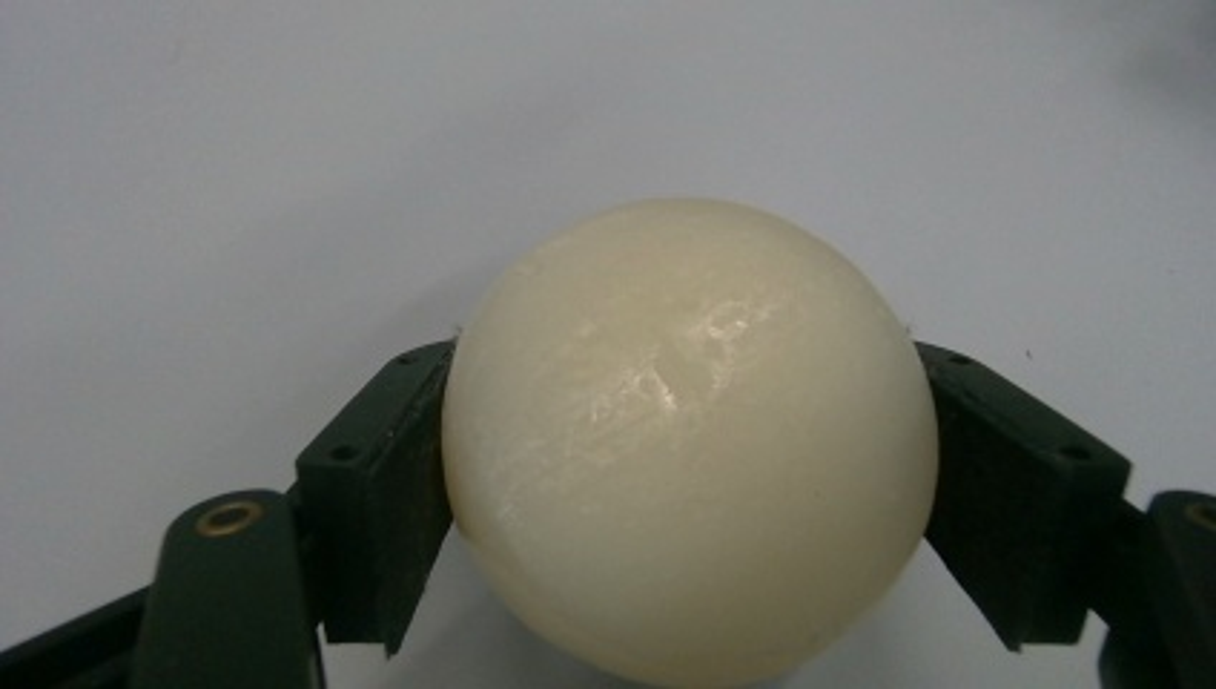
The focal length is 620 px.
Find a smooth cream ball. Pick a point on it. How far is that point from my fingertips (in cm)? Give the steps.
Where the fingertips would meet: pixel (661, 386), depth ≈ 11.4 cm
Smooth cream ball: pixel (689, 426), depth ≈ 6.9 cm
Ahead = object depth - fingertip depth = 6.9 - 11.4 = -4.5 cm
Right of the fingertips ≈ -0.1 cm
Down from the fingertips ≈ 0.1 cm
Total distance = √(ahead² + right² + down²) = √((-4.5)² + (-0.1)² + 0.1²) = 4.5 cm
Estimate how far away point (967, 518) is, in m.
0.079
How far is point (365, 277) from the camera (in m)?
0.139
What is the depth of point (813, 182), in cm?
15.2
